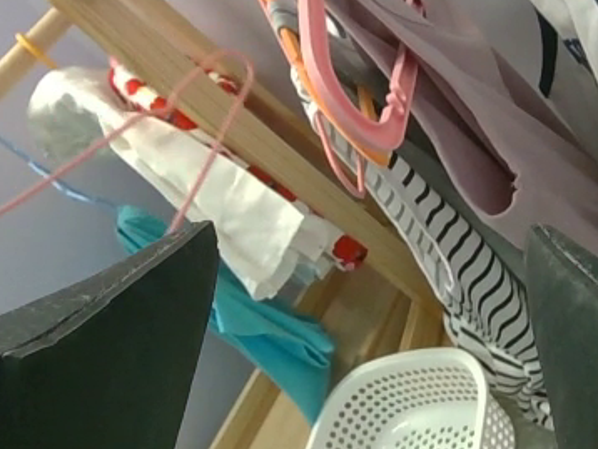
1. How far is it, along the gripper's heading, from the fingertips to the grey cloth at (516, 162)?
About 0.199 m.
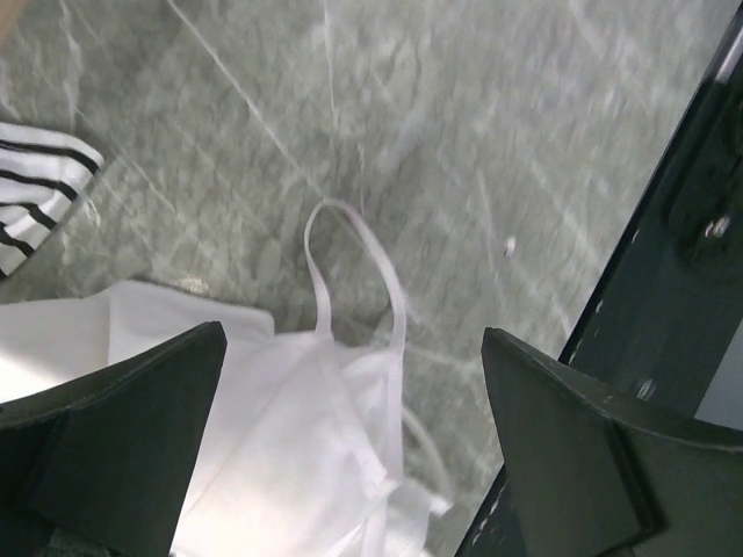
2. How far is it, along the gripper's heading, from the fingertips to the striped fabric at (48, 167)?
About 0.116 m.
